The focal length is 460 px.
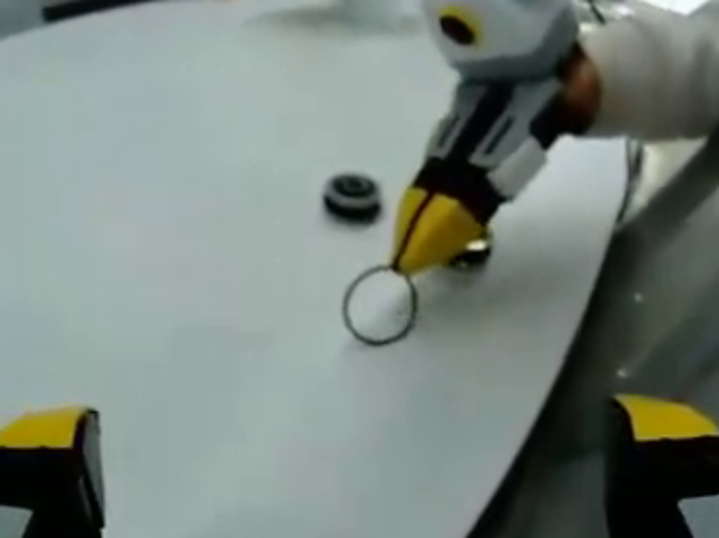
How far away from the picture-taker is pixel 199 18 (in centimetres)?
82.1

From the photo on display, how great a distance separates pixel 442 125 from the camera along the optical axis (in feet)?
0.891

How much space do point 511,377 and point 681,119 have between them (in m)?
0.210

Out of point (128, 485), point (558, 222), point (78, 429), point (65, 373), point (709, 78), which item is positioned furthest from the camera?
point (558, 222)

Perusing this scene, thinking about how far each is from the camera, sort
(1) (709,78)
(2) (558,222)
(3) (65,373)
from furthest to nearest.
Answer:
(2) (558,222) → (1) (709,78) → (3) (65,373)

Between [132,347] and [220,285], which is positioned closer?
[132,347]

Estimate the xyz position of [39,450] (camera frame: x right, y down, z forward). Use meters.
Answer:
(-0.066, 0.042, 0.074)

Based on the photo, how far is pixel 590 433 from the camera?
0.216 meters

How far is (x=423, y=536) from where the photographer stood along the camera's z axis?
0.170 m

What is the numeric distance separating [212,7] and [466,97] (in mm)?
929

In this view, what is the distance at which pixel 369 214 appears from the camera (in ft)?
1.072

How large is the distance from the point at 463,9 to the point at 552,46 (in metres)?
0.051

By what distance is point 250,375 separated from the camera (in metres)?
0.223

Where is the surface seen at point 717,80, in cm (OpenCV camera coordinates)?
(25.2, -11.7, 22.5)

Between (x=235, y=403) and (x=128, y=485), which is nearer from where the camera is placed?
(x=128, y=485)

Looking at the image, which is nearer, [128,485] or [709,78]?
[128,485]

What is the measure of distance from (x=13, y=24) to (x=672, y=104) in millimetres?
1334

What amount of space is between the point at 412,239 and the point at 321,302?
6.7 centimetres

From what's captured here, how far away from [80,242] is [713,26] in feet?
1.560

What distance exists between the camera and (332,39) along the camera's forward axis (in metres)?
0.741

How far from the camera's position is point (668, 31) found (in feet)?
0.732

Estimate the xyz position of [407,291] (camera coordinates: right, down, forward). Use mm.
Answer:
(30, 14, 283)

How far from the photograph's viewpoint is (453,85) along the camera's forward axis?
0.599 meters
